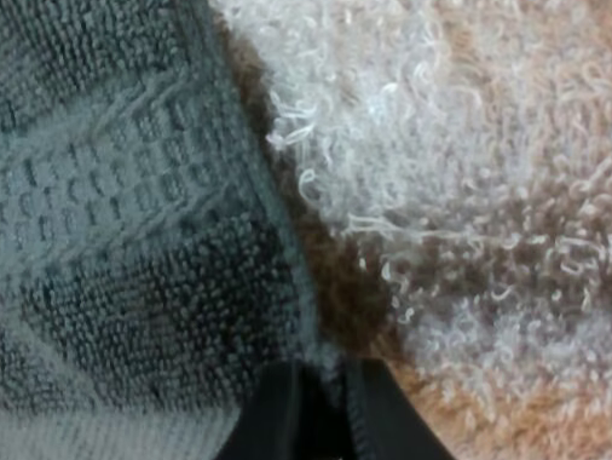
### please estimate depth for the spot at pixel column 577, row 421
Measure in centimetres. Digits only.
13.0

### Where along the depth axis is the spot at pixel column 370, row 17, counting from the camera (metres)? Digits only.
0.121

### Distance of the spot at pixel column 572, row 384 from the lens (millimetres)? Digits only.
129

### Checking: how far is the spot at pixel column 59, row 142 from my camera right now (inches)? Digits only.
5.6

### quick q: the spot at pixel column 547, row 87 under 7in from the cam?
yes

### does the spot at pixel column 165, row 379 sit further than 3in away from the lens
yes

